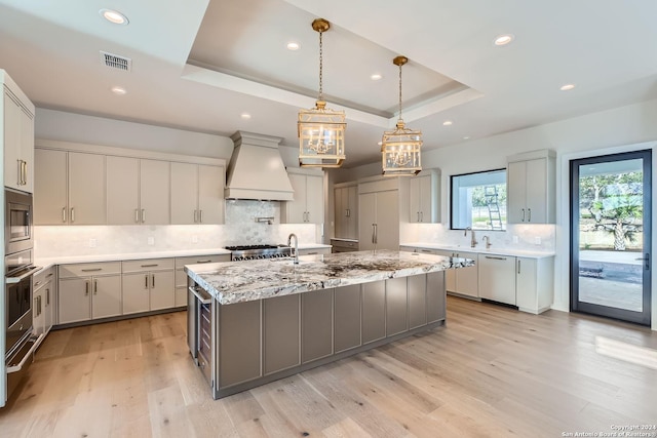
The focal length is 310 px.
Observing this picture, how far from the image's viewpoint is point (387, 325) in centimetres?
346

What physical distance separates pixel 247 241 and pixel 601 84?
538cm

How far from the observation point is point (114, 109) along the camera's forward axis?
4.12m

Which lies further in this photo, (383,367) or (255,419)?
(383,367)

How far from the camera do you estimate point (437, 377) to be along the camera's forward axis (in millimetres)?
2764

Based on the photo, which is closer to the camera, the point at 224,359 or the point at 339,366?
the point at 224,359

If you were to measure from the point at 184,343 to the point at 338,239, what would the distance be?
5233mm

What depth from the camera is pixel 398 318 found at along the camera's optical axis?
357cm

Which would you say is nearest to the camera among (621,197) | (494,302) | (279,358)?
(279,358)

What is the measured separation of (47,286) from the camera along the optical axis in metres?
3.65

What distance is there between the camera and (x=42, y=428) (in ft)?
6.86

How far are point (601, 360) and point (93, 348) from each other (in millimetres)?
5255

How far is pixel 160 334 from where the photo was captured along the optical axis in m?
3.77

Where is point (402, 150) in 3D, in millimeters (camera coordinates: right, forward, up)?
(833, 3473, 770)

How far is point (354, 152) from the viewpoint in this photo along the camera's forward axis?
671 centimetres

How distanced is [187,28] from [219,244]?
3695 mm

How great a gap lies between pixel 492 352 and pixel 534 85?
295 cm

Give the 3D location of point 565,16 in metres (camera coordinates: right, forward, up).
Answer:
(1.74, 2.28, 1.48)

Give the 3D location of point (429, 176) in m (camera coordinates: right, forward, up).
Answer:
(2.06, 6.31, 0.86)

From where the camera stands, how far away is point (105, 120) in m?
4.51

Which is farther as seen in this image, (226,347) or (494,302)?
(494,302)

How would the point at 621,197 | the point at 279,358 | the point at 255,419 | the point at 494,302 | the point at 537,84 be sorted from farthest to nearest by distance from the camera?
the point at 494,302 → the point at 621,197 → the point at 537,84 → the point at 279,358 → the point at 255,419

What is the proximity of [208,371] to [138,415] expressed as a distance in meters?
0.53
